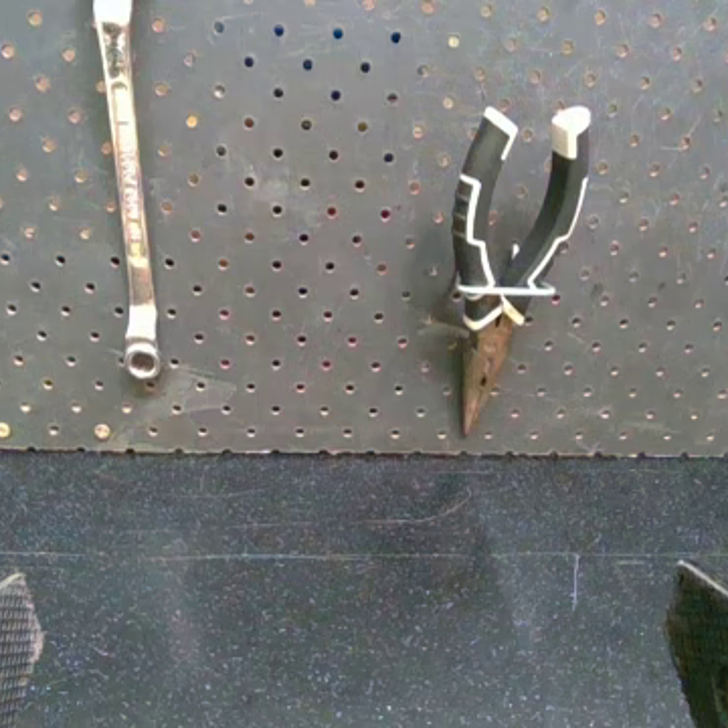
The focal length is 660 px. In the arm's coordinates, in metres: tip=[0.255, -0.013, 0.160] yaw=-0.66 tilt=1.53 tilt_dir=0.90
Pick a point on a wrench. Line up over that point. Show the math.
Wrench: pixel (126, 193)
Where the gripper would land: below the picture
Offset right in the picture ≈ -0.109 m
Offset up in the picture ≈ 0.225 m
Picture right, in the arm's axes = (cos(yaw), sin(yaw)) = (cos(-0.66), sin(-0.66)) = (0.790, -0.613)
Picture up, in the arm's axes = (-sin(yaw), cos(yaw)) = (0.613, 0.790)
Move = offset right × picture right + offset up × picture up = -0.109 × (0.790, -0.613) + 0.225 × (0.613, 0.790) = (0.052, 0.245) m
New position = tip + move = (0.255, -0.013) + (0.052, 0.245) = (0.307, 0.232) m
Length of the move = √(0.052² + 0.245²) = 0.250 m
Lined up before the move (within 0.02 m)? 0.250 ≥ 0.02, so no
